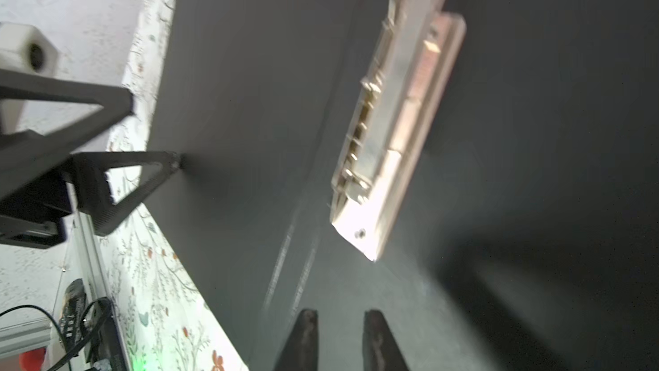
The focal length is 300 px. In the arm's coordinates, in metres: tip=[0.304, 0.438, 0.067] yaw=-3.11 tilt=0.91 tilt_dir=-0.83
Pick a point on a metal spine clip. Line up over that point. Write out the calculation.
Metal spine clip: at (384, 99)
Spot straight below the gripper: (399, 299)
Offset right in the image ≈ 0.005 m, after correcting for the viewing angle (in raw pixels, the point is left of the landing spot)
Offset up in the image ≈ 0.076 m
Image right, in the arm's axes = (cos(yaw), sin(yaw)) = (cos(-3.11), sin(-3.11)) = (-1.000, -0.032)
Image up, in the arm's axes = (-sin(yaw), cos(yaw)) = (0.032, -1.000)
Move = offset right · image right + offset up · image up = 0.005 · (-1.000, -0.032) + 0.076 · (0.032, -1.000) = (-0.003, -0.076) m
Target = tip + move = (0.304, 0.438) + (-0.003, -0.076) = (0.301, 0.362) m
Length of the move = √((-0.003)² + (-0.076)²) = 0.076 m
Already lined up (within 0.02 m)? 0.076 ≥ 0.02, so no
